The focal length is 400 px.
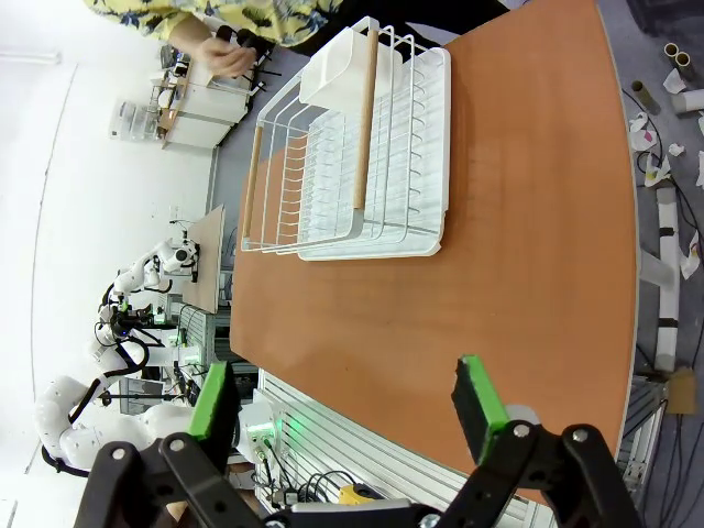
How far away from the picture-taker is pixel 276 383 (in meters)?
1.154

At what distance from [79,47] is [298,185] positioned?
5.253 m

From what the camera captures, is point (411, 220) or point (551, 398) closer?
point (551, 398)

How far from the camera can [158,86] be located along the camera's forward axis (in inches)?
169.74

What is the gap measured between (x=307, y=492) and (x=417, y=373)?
618 mm

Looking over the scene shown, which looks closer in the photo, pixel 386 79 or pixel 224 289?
pixel 386 79

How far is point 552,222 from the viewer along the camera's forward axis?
0.381 meters

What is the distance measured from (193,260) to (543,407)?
2.308m

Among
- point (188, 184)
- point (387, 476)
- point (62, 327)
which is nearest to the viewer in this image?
point (387, 476)

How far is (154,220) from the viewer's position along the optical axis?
4.899 m

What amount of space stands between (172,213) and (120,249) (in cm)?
86.5

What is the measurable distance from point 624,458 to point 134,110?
578.4cm

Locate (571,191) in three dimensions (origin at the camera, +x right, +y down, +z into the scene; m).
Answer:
(0.226, -0.082, 0.364)

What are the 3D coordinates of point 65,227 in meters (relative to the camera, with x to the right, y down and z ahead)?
(-3.729, -0.579, 4.216)

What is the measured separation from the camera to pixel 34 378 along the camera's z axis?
390.0 centimetres

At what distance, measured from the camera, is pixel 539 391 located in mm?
375

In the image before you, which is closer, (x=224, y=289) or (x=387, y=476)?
(x=387, y=476)

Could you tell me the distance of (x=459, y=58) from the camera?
1.668 feet

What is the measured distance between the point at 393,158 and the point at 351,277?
22.1cm

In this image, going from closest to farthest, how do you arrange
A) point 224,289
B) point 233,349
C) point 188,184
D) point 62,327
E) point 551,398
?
1. point 551,398
2. point 233,349
3. point 224,289
4. point 62,327
5. point 188,184

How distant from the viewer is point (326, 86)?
0.542 m

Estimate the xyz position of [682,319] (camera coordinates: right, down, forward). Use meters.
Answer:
(0.910, 0.132, 0.824)

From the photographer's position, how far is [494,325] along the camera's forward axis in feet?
1.431
